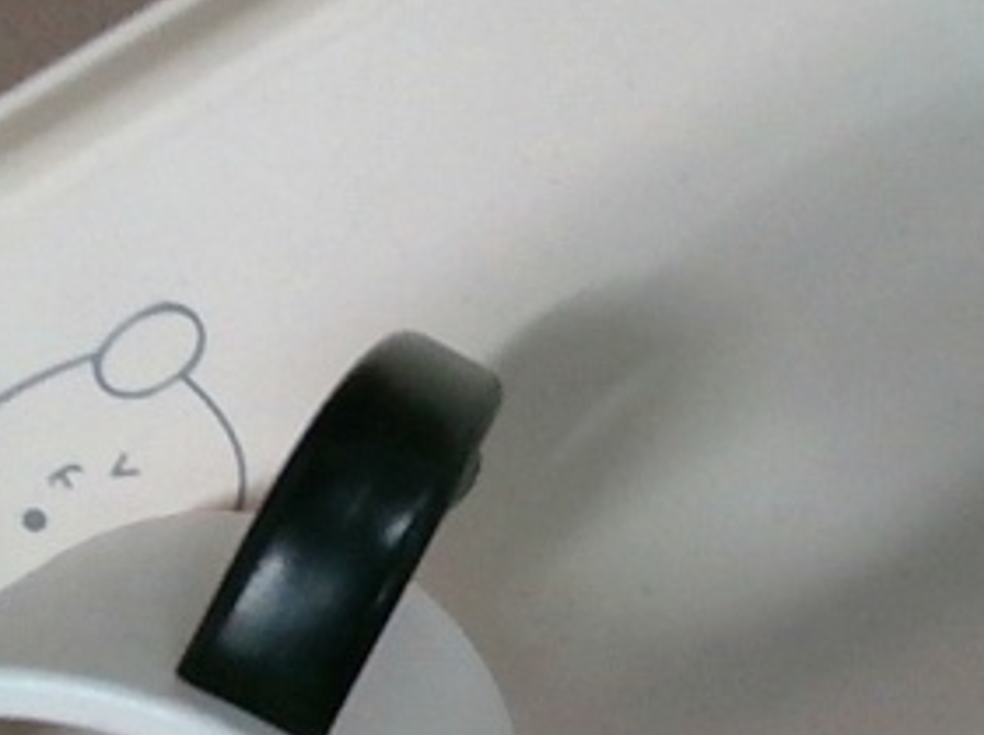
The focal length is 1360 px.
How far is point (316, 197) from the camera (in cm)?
21.0
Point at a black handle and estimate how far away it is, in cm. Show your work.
Location: (379, 463)
Endpoints: (274, 489), (414, 568)
Size in pixels = √((414 - 274)² + (568 - 489)²) = 161 px
True size ≈ 1.6 cm
Distance = focal length × true size / size in pixels = 1360 × 1.6 / 161 = 13.5 cm
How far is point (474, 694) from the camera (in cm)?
17.9
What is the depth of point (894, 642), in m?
0.225
